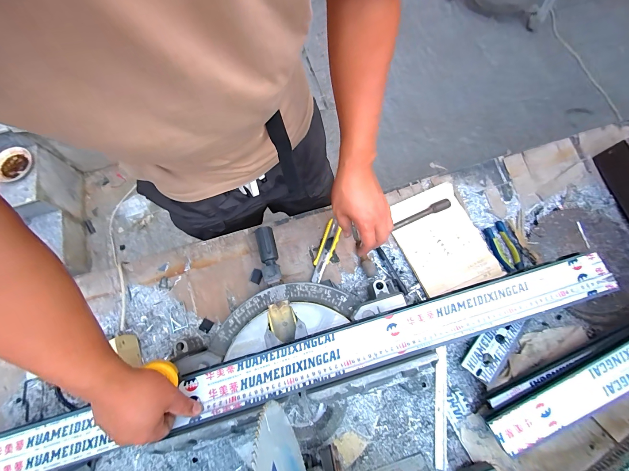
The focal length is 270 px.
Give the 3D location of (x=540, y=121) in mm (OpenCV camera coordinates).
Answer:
(1170, -593, 1422)

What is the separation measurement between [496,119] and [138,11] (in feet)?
5.59

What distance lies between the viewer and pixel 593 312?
1.958ft

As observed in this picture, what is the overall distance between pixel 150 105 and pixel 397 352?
48.3 cm

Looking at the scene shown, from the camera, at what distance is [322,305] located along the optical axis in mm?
528

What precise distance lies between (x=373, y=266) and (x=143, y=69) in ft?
1.72

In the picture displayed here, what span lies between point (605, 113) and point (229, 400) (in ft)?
6.91

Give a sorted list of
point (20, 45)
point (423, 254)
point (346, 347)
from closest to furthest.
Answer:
point (20, 45) → point (346, 347) → point (423, 254)

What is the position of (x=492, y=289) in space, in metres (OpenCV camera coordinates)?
(0.321, 0.098, 0.495)

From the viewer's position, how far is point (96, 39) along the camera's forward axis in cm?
18.9

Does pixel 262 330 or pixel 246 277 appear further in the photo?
pixel 246 277

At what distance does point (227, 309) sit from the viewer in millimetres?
607

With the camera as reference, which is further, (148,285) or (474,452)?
(148,285)

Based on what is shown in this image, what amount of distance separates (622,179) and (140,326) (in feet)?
3.70

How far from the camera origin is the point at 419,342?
1.548 feet

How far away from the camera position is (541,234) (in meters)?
0.64

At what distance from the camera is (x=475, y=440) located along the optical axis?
515 mm

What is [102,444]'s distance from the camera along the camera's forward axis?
44.2cm

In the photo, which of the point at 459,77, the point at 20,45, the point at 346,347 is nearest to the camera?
the point at 20,45

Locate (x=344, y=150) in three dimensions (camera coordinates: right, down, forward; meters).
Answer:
(0.048, -0.134, 0.435)

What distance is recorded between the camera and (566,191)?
0.66 m

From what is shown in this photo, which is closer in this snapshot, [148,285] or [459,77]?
[148,285]

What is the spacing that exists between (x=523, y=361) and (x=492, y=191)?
382 millimetres
